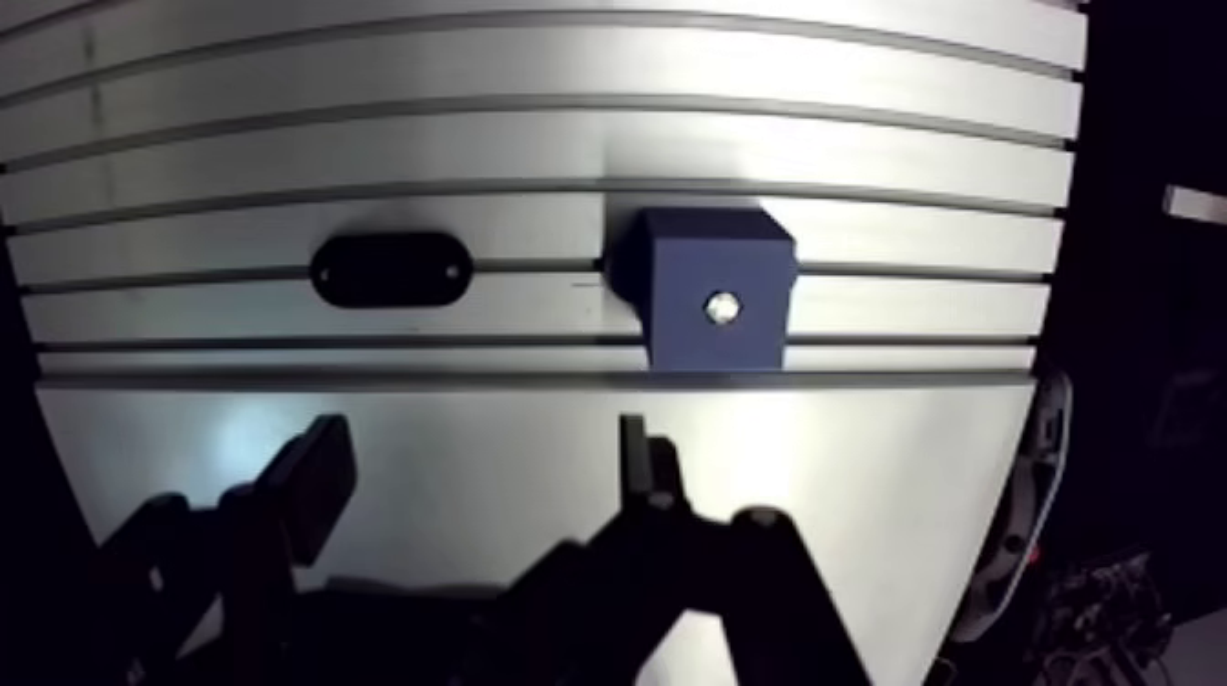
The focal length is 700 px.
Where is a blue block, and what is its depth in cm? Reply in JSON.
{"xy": [696, 254], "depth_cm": 35.1}
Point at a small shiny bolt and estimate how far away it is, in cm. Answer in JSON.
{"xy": [722, 309], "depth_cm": 36.1}
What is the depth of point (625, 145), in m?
0.392
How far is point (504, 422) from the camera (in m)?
0.457
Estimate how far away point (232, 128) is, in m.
0.378
